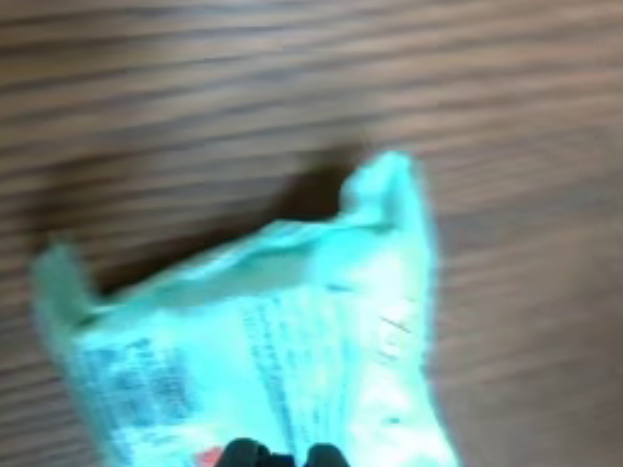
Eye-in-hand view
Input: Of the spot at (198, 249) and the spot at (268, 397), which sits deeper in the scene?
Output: Probably the spot at (198, 249).
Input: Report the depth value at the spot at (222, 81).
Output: Somewhere near 15.6 cm.
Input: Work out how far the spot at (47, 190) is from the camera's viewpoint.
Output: About 15.3 cm.
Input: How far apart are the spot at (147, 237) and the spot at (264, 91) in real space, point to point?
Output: Around 3.8 cm, point to point.
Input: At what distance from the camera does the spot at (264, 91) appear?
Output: Around 15.9 cm.
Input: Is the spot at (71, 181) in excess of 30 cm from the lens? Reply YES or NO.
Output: NO.
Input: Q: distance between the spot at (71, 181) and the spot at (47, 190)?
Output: Approximately 0.5 cm.
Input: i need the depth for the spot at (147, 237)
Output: Roughly 16.0 cm.
